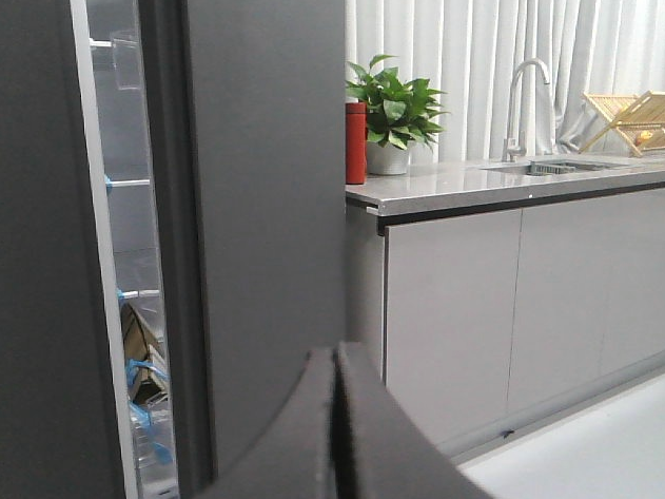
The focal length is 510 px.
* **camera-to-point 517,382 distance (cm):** 157.8
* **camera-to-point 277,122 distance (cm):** 90.8
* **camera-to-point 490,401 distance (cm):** 157.4
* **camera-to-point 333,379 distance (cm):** 9.3
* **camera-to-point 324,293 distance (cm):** 105.3
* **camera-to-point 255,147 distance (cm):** 88.3
